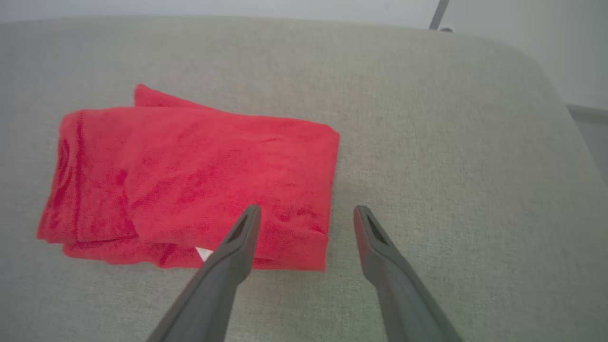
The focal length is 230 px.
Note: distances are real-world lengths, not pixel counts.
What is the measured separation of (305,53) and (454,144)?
20.7cm

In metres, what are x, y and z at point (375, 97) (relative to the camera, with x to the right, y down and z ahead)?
(0.082, -0.084, 0.265)

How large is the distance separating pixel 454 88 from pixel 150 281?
37.0 centimetres

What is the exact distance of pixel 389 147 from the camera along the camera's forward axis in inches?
9.08

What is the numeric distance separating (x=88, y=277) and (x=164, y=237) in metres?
0.096

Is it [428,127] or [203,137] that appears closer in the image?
[203,137]

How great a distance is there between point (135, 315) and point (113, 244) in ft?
0.183

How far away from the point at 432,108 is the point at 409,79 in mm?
51

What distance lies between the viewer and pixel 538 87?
0.945 feet

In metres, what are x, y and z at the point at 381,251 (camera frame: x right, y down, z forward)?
(0.027, 0.028, 0.081)

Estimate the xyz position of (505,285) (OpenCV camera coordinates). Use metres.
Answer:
(0.157, 0.089, 0.176)

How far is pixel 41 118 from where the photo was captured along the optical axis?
0.807 ft

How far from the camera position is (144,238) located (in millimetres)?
151

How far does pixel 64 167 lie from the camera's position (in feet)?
0.562

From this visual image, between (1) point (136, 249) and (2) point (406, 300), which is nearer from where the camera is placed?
(2) point (406, 300)

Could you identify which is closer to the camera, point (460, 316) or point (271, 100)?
point (460, 316)

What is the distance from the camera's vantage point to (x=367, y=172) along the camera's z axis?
21.7cm

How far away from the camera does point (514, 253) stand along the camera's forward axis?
186 mm

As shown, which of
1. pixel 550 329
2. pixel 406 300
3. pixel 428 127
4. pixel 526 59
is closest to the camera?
pixel 406 300

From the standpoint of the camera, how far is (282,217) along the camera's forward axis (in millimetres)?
150

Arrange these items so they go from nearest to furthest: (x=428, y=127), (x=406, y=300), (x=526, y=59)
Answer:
(x=406, y=300), (x=428, y=127), (x=526, y=59)

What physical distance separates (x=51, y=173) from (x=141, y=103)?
115mm

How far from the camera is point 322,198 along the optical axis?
164 mm
